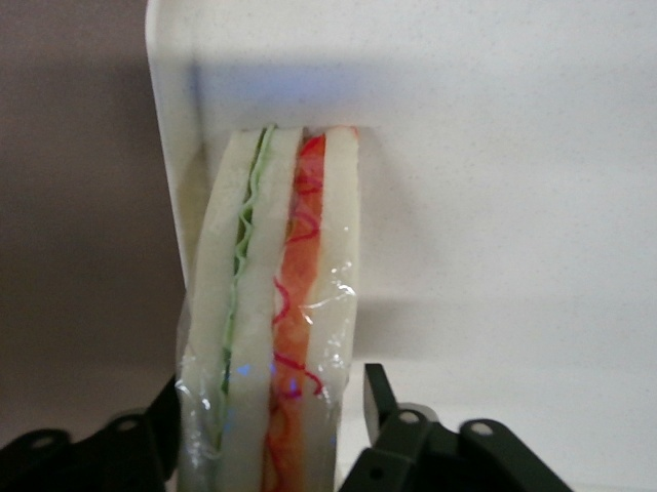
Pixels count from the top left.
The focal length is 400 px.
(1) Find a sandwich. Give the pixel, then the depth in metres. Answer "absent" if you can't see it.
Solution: 271,308, 0.124 meters
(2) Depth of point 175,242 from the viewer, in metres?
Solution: 0.176 meters
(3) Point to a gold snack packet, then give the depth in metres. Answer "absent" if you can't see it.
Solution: absent
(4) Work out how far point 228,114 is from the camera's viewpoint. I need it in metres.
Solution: 0.145 meters
